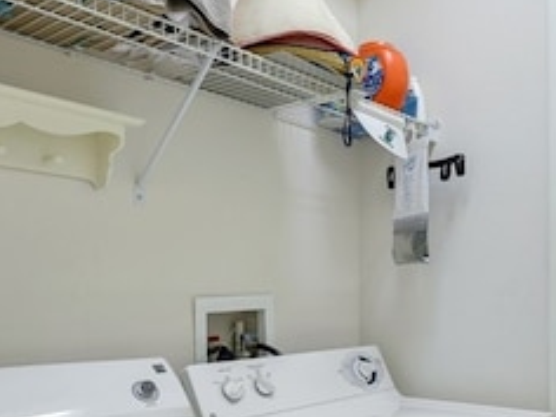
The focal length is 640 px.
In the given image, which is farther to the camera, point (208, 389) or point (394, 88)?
point (394, 88)

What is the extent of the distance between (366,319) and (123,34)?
3.94 ft

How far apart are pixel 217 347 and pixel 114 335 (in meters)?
0.30

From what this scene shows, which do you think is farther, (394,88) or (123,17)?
(394,88)

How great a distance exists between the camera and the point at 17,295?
1.55 meters

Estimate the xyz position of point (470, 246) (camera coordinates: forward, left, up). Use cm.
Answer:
(198, -61, -12)

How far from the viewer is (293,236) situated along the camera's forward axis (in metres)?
2.09

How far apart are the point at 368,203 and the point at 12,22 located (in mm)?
1161

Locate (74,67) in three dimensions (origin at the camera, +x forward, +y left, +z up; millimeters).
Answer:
(1690, 429, 307)

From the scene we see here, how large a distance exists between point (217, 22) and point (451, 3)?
0.98 meters

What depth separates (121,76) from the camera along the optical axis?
177cm

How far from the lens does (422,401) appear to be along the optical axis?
1.97 m

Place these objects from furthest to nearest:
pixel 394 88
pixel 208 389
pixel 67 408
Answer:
pixel 394 88 > pixel 208 389 > pixel 67 408

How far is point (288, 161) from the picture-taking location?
211cm

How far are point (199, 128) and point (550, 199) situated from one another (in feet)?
3.30

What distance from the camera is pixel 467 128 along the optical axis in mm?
2047

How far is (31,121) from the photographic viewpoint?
154cm

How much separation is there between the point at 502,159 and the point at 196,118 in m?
0.90

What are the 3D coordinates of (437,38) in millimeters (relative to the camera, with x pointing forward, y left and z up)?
(2170, -542, 563)

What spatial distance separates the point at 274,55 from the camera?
167cm

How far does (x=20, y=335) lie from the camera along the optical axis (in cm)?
153

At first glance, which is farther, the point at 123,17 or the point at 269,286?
the point at 269,286

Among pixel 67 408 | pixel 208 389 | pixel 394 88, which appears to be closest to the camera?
pixel 67 408
